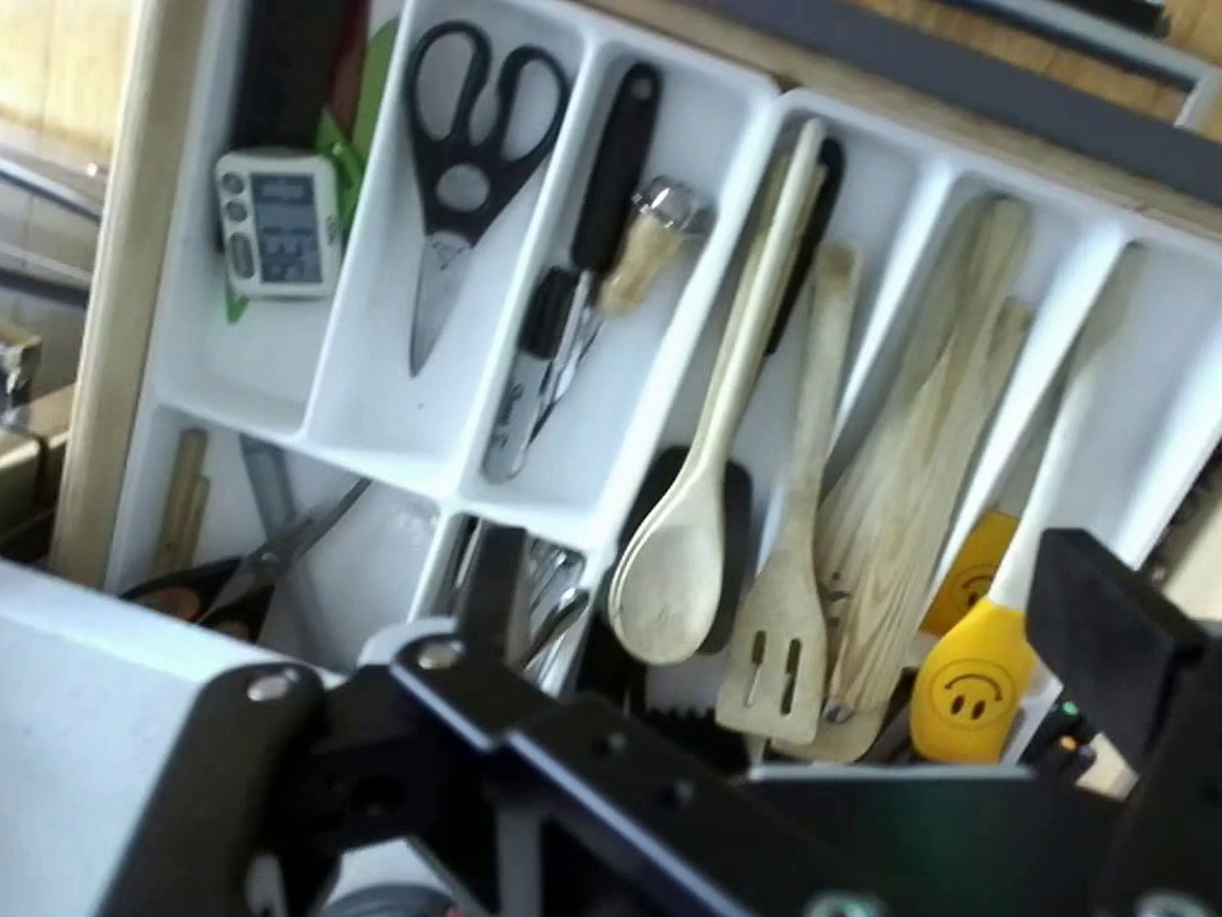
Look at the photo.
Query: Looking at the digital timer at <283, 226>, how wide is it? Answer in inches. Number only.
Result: 2.5
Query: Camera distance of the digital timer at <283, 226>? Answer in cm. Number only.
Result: 51.7
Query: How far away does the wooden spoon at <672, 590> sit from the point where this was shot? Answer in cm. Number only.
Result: 51.6
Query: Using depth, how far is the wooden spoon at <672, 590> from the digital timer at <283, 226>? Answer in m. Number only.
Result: 0.295
